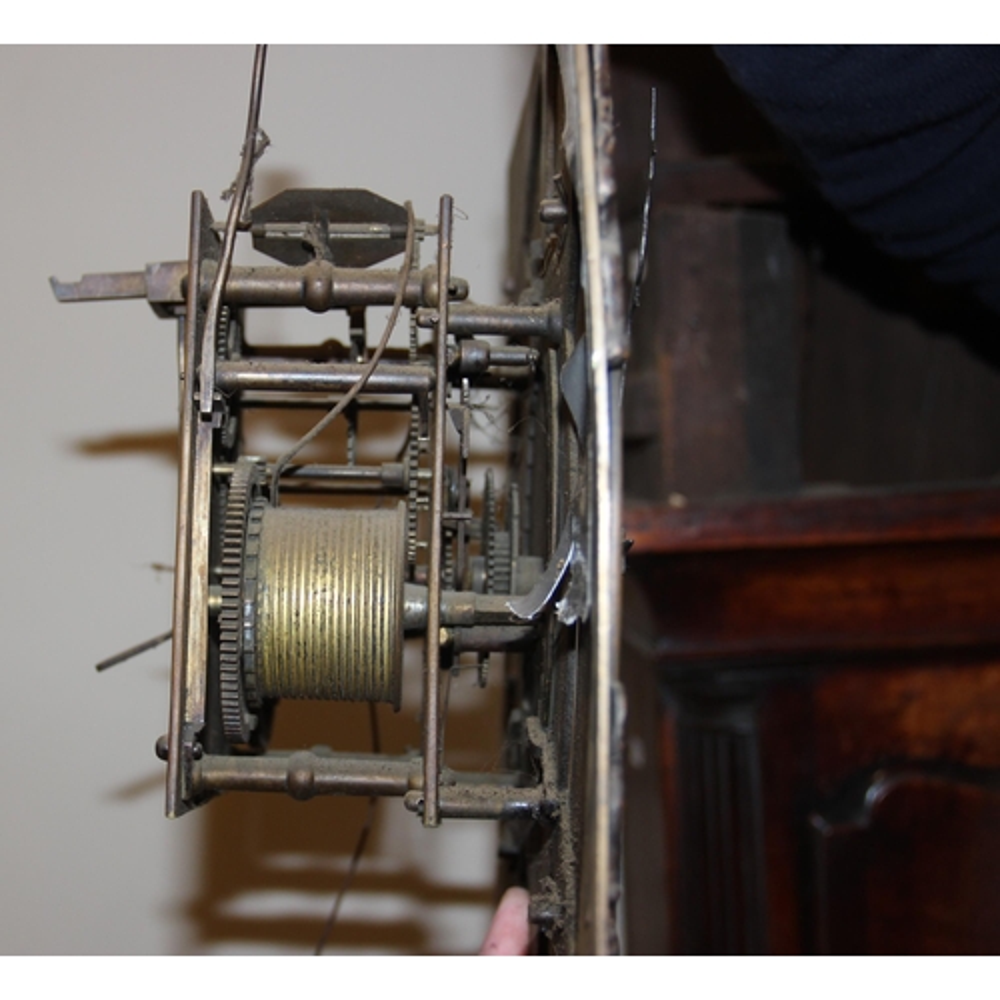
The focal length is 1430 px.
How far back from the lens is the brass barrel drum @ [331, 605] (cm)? Roughly 37.0 centimetres
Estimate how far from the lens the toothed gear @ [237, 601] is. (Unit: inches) Roughly 14.5 inches
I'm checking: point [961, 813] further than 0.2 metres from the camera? Yes
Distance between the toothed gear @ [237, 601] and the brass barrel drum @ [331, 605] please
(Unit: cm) Roughly 2.4 centimetres
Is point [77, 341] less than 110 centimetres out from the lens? Yes
